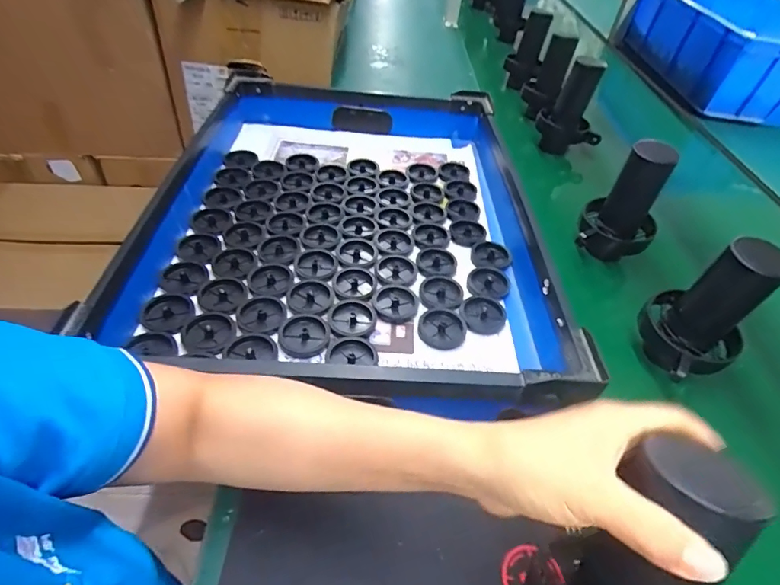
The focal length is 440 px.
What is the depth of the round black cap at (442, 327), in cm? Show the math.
Edge pixels: (417, 330), (466, 330)
True size ≈ 5.4 cm
Apparent size = 466 - 417 = 49 px
Depth = focal length × true size / apparent size = 440 × 5.4 / 49 = 48.5 cm
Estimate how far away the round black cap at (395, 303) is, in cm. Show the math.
Edge pixels: (372, 305), (418, 305)
True size ≈ 5.4 cm
Apparent size = 418 - 372 = 46 px
Depth = focal length × true size / apparent size = 440 × 5.4 / 46 = 51.7 cm
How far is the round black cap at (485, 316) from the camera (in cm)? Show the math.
Edge pixels: (460, 314), (505, 314)
True size ≈ 5.2 cm
Apparent size = 505 - 460 = 45 px
Depth = focal length × true size / apparent size = 440 × 5.2 / 45 = 50.8 cm
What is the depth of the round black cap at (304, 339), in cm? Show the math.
Edge pixels: (278, 337), (330, 337)
True size ≈ 5.6 cm
Apparent size = 330 - 278 = 52 px
Depth = focal length × true size / apparent size = 440 × 5.6 / 52 = 47.4 cm
